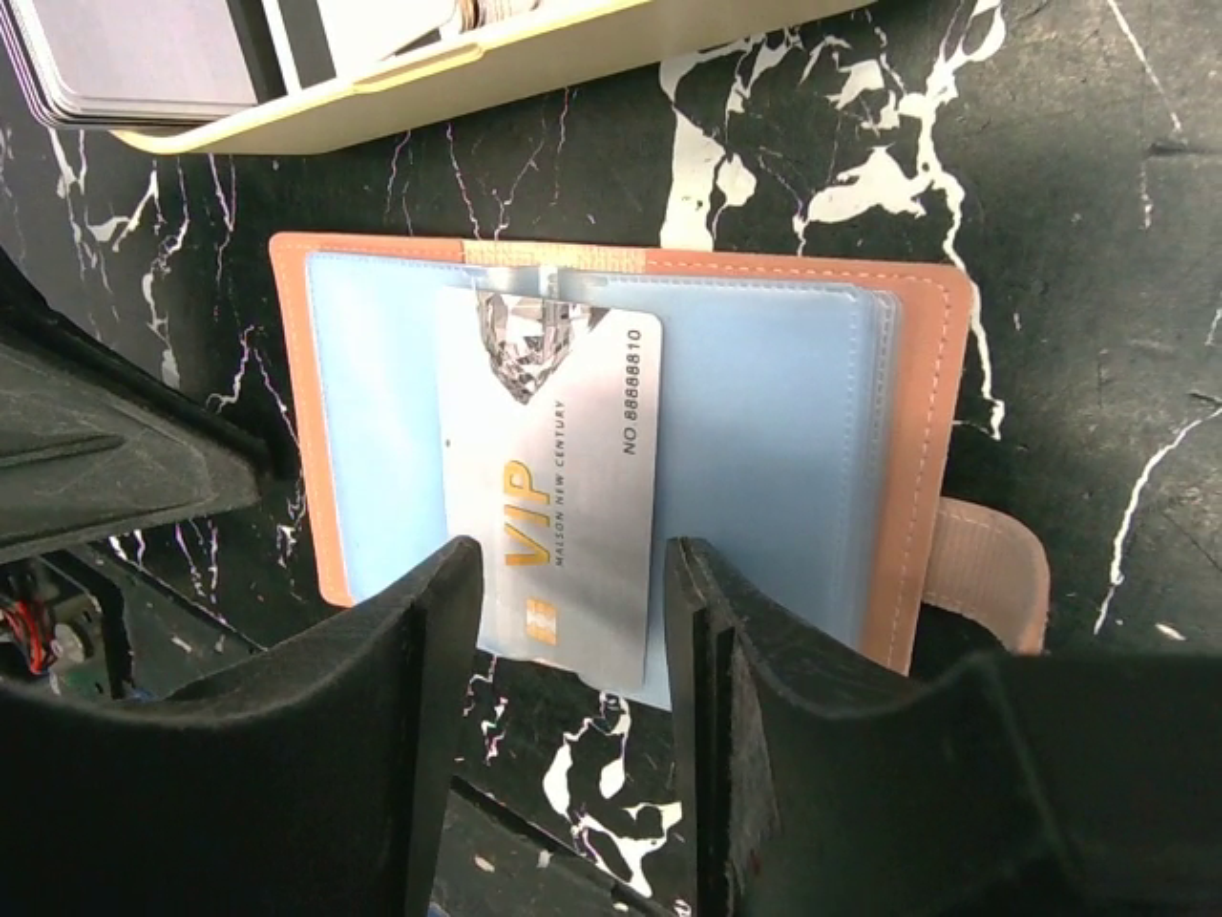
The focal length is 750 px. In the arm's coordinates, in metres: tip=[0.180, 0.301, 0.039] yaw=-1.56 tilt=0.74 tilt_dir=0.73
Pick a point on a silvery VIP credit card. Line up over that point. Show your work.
Silvery VIP credit card: at (554, 476)
Where the gripper would land: (612, 521)
Error right in the picture ≈ -0.014 m
Error up in the picture ≈ 0.008 m
Picture right, in the arm's axes = (cos(yaw), sin(yaw)) = (cos(-1.56), sin(-1.56)) = (0.011, -1.000)
Picture up, in the arm's axes = (-sin(yaw), cos(yaw)) = (1.000, 0.011)
Move = error right × picture right + error up × picture up = -0.014 × (0.011, -1.000) + 0.008 × (1.000, 0.011) = (0.008, 0.014) m
Target = tip + move = (0.180, 0.301) + (0.008, 0.014) = (0.188, 0.315) m
Length of the move = √(0.008² + 0.014²) = 0.016 m
Lined up before moving (within 0.02 m)? 0.016 < 0.02, so yes
